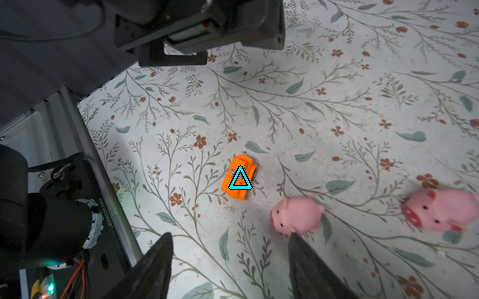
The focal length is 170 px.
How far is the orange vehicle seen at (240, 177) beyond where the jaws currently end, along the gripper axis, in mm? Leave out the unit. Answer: 83
